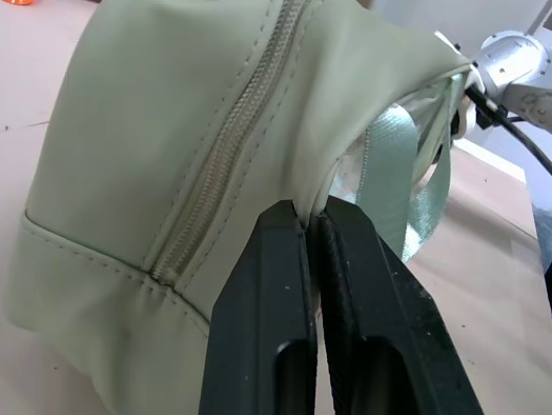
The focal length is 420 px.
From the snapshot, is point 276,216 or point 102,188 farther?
point 102,188

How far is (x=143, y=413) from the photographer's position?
0.435 feet

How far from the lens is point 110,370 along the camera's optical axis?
0.432 feet

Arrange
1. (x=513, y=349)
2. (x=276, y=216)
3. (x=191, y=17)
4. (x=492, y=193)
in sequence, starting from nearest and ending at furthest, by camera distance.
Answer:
1. (x=276, y=216)
2. (x=191, y=17)
3. (x=513, y=349)
4. (x=492, y=193)

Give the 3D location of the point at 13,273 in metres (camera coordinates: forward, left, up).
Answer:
(0.137, 0.088, -0.022)

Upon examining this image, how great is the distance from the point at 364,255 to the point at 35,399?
0.141m

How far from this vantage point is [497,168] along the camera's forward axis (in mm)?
685

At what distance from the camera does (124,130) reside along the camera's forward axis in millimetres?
114

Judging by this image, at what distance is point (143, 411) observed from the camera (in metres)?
0.132

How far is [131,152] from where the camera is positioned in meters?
0.114

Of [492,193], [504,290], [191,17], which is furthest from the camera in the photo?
[492,193]

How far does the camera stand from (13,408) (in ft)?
0.474

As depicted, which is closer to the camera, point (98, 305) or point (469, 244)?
point (98, 305)

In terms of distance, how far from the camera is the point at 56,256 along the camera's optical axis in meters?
0.125

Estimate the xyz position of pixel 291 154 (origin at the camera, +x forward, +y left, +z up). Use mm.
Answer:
(103, -4, 13)

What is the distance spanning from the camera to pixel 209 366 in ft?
0.197

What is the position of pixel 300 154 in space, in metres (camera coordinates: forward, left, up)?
(0.101, -0.006, 0.013)

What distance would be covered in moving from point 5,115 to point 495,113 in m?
0.409

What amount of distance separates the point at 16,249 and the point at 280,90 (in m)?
0.100

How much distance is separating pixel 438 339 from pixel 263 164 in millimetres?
60

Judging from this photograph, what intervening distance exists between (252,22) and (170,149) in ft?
0.131

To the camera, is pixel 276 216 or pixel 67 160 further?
pixel 67 160

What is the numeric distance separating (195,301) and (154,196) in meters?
0.031
